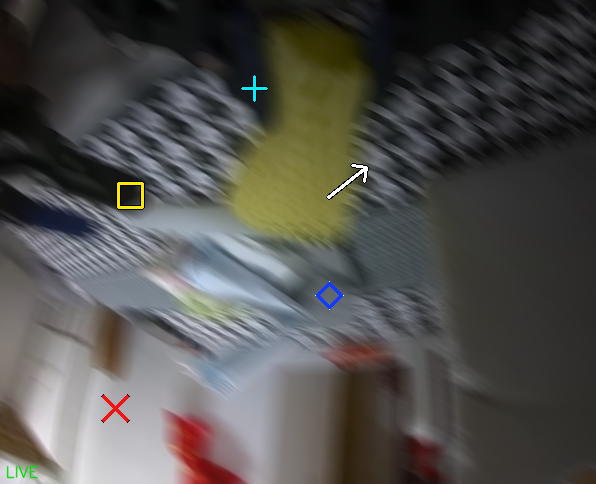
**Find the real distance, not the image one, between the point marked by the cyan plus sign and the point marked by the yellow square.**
7.6 cm

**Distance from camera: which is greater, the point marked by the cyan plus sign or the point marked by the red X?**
the point marked by the red X

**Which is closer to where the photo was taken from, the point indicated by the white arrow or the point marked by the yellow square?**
the point marked by the yellow square

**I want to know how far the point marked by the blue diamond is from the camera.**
22.1 cm

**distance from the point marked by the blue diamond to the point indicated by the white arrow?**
10.8 cm

